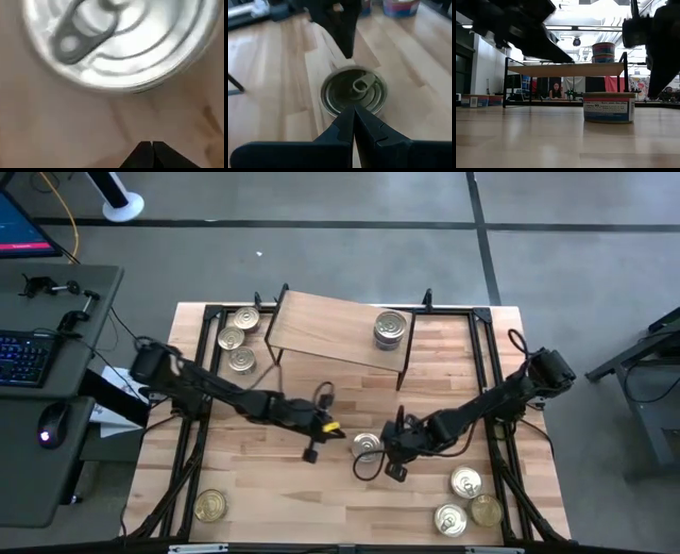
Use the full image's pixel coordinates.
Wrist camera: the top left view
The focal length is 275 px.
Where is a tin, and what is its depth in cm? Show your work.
Location: (123, 15)
Edges: (25, 22), (219, 22)
Span in pixels = 219 - 25 = 194 px
True span: about 10.8 cm
Depth = focal length * true span / span in pixels = 275 * 10.8 / 194 = 15.3 cm
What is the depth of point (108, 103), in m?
0.152
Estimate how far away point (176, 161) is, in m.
0.085
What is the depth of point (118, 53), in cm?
14.5
